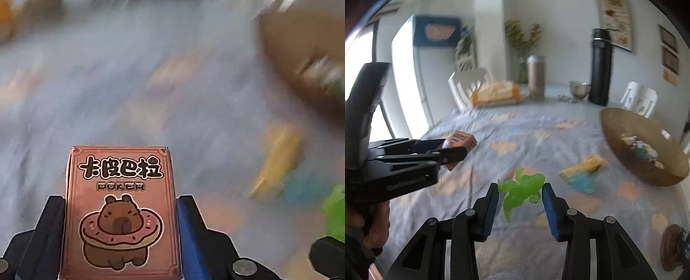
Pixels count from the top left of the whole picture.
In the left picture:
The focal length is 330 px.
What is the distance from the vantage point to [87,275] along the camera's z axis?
0.098 metres

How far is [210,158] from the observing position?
0.285m

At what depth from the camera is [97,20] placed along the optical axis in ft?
1.578

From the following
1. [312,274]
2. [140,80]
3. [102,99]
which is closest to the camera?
[312,274]

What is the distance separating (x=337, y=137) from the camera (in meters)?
0.335

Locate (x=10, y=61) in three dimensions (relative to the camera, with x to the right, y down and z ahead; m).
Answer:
(-0.197, -0.096, 0.359)

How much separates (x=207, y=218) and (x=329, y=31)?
370 millimetres

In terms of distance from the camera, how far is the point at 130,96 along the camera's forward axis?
1.101 ft

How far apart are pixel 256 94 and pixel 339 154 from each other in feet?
0.392

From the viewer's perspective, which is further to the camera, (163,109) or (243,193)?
(163,109)

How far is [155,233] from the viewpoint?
110 millimetres

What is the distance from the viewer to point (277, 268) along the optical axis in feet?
0.701

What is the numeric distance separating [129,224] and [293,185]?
0.591ft

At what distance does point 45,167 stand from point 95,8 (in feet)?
1.205

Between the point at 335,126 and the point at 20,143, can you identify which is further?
the point at 335,126

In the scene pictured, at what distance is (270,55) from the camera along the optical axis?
1.049 feet

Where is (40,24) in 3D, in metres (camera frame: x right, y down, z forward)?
(-0.197, -0.177, 0.449)
